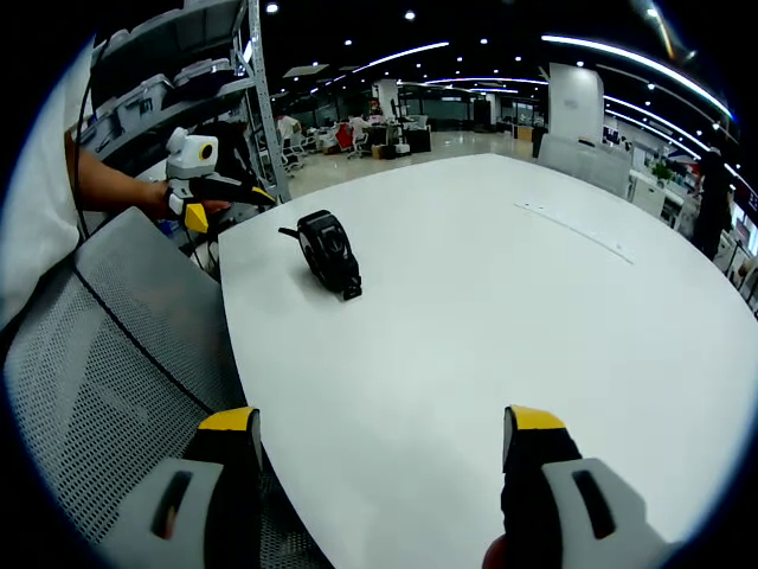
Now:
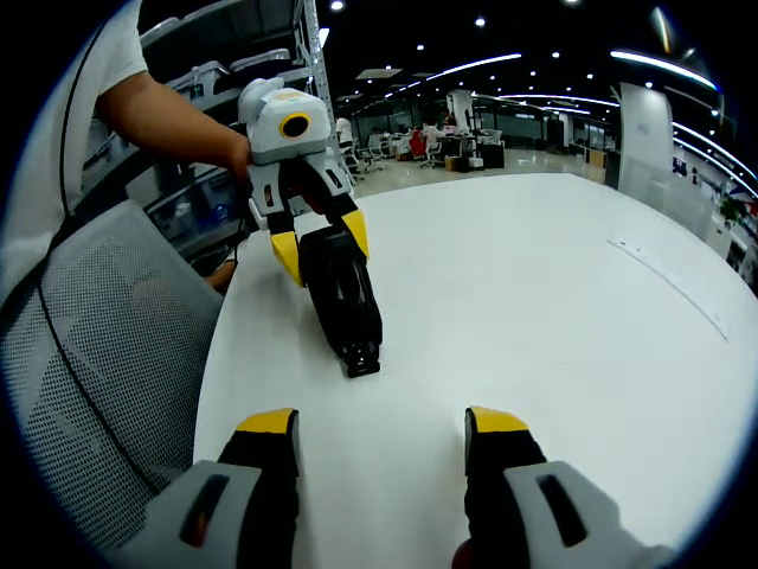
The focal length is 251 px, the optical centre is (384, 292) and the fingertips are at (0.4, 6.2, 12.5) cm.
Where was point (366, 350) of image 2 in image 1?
[353, 283]
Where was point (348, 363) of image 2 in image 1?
[343, 293]
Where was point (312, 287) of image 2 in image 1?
[312, 250]
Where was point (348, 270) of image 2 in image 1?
[337, 234]
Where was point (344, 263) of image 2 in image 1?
[333, 230]
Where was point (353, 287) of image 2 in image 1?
[341, 243]
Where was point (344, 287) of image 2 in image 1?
[337, 242]
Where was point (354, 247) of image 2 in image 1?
[336, 222]
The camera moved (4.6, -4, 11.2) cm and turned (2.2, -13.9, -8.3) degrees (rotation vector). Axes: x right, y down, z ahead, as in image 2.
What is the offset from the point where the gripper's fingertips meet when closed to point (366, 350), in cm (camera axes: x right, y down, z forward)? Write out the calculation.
Match in image 1: (353, 283)
Lens distortion: small
Corrected for the turn = (353, 283) rotated by (-2.2, 13.9, 8.3) degrees = (415, 293)
Shift in y = 293 − 350 = -57 px
Pixels from centre = 293 − 292 = 1 px
Depth = (focal length × move down − pixels from centre × move ahead) / shift = (251 × (-4) − 1 × 11.2) / (-57) = (-1004 − 11.2) / (-57) = -1015.2 / (-57) = 17.8 cm
Right of the camera = (x − centre x) × depth / focal length = (366 − 384) × 17.8 / 251 = -1.3 cm
Down from the camera = (y − centre y) × depth / focal length = (350 − 292) × 17.8 / 251 = 4.1 cm
From the fingertips = (right, down, depth) − fingertips = (-1.3, 4.1, 17.8) − (0.4, 6.2, 12.5) = (-1.7, -2.1, 5.3) cm
Between the fingers? no
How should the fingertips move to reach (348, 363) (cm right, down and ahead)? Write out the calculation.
Match in image 1: (343, 293)
Lens distortion: small
Corrected for the turn = (343, 293) rotated by (-2.2, 13.9, 8.3) degrees = (404, 301)
Shift in y = 301 − 363 = -62 px
Pixels from centre = 301 − 292 = 9 px
Depth = (focal length × move down − pixels from centre × move ahead) / shift = (251 × (-4) − 9 × 11.2) / (-62) = (-1004 − 100.8) / (-62) = -1104.8 / (-62) = 17.8 cm
Right of the camera ≈ -2.6 cm
Down from the camera ≈ 5.2 cm
From the fingertips = (right, down, depth) − fingertips = (-2.6, 5.2, 17.8) − (0.4, 6.2, 12.5) = (-3.0, -1.0, 5.3) cm
Between the fingers? no
